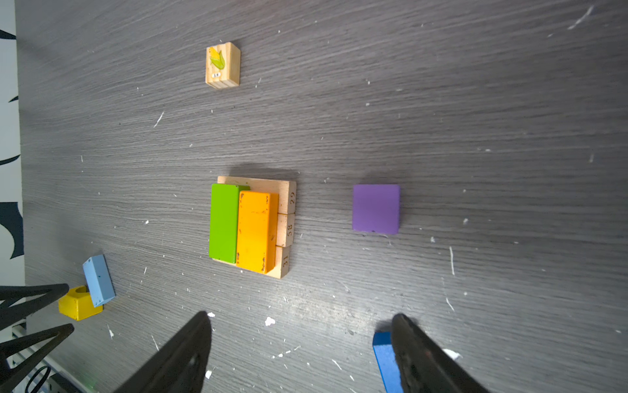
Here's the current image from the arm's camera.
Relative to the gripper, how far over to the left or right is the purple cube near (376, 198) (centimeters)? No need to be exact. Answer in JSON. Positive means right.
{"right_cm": 5}
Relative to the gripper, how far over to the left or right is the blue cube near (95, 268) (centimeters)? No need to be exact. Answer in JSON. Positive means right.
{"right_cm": -28}
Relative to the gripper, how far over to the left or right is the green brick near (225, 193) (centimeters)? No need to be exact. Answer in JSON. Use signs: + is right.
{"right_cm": -6}
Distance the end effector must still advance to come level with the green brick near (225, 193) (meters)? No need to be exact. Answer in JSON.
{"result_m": 0.10}
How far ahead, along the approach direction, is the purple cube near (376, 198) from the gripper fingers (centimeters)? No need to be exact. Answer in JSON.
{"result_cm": 7}
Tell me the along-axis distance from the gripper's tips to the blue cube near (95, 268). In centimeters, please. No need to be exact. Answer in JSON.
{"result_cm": 17}
